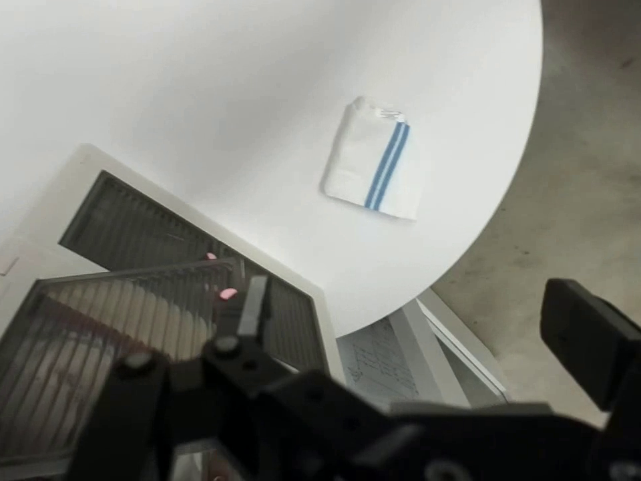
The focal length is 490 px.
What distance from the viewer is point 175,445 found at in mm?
114

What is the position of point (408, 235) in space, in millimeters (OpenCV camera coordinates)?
(151, -9, 843)

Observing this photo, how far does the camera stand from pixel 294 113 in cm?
72.4

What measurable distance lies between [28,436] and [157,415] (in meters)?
0.356

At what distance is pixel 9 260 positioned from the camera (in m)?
0.471

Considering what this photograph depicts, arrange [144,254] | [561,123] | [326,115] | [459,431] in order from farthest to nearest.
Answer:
[561,123] > [326,115] > [144,254] > [459,431]

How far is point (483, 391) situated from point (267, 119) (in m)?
1.341

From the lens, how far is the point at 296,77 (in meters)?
0.700

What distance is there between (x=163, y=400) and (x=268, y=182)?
68.5 cm

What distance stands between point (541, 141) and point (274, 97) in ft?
3.871

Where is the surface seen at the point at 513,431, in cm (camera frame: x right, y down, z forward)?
(3.6, 3.6, 9.2)

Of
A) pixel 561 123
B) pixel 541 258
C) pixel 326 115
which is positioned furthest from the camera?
pixel 541 258

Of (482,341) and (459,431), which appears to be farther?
(482,341)

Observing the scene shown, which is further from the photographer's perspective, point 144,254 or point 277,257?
point 277,257

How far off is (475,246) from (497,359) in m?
0.579

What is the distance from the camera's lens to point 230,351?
114mm

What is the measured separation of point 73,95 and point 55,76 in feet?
0.102

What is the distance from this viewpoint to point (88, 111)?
0.693 meters

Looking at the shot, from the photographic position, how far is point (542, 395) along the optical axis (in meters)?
2.178

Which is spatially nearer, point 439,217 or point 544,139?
point 439,217

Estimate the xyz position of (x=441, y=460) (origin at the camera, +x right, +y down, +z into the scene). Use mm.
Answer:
(18, 33, 75)

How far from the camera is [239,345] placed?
116 mm

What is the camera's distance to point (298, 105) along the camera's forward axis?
718mm
